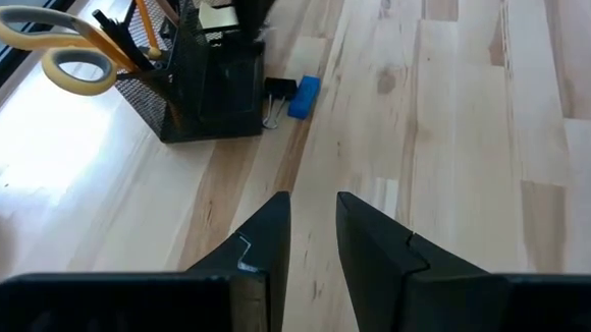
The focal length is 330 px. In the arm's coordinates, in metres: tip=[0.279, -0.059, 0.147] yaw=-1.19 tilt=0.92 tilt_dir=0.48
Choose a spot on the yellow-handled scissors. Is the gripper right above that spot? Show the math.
Yellow-handled scissors: at (86, 47)
Spot straight below the gripper: (333, 293)
Gap right in the picture ≈ -0.153 m
Gap up in the picture ≈ 0.137 m
Picture right, in the arm's axes = (cos(yaw), sin(yaw)) = (cos(-1.19), sin(-1.19)) = (0.372, -0.928)
Picture up, in the arm's axes = (-sin(yaw), cos(yaw)) = (0.928, 0.372)
Move = gap right · picture right + gap up · picture up = -0.153 · (0.372, -0.928) + 0.137 · (0.928, 0.372) = (0.070, 0.193) m
Target = tip + move = (0.279, -0.059) + (0.070, 0.193) = (0.349, 0.134) m
Distance to move = √(0.070² + 0.193²) = 0.205 m
Lined up (within 0.02 m)? 0.205 ≥ 0.02, so no
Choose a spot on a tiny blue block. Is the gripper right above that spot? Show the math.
Tiny blue block: at (301, 106)
Spot straight below the gripper: (333, 293)
Gap right in the picture ≈ -0.019 m
Gap up in the picture ≈ 0.173 m
Picture right, in the arm's axes = (cos(yaw), sin(yaw)) = (cos(-1.19), sin(-1.19)) = (0.372, -0.928)
Picture up, in the arm's axes = (-sin(yaw), cos(yaw)) = (0.928, 0.372)
Move = gap right · picture right + gap up · picture up = -0.019 · (0.372, -0.928) + 0.173 · (0.928, 0.372) = (0.153, 0.082) m
Target = tip + move = (0.279, -0.059) + (0.153, 0.082) = (0.432, 0.023) m
Distance to move = √(0.153² + 0.082²) = 0.174 m
Lined up (within 0.02 m)? 0.174 ≥ 0.02, so no
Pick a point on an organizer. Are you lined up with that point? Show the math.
Organizer: at (195, 98)
Spot straight below the gripper: (333, 293)
Gap right in the picture ≈ -0.114 m
Gap up in the picture ≈ 0.164 m
Picture right, in the arm's axes = (cos(yaw), sin(yaw)) = (cos(-1.19), sin(-1.19)) = (0.372, -0.928)
Picture up, in the arm's axes = (-sin(yaw), cos(yaw)) = (0.928, 0.372)
Move = gap right · picture right + gap up · picture up = -0.114 · (0.372, -0.928) + 0.164 · (0.928, 0.372) = (0.110, 0.167) m
Target = tip + move = (0.279, -0.059) + (0.110, 0.167) = (0.389, 0.108) m
Distance to move = √(0.110² + 0.167²) = 0.200 m
Lined up (within 0.02 m)? 0.200 ≥ 0.02, so no
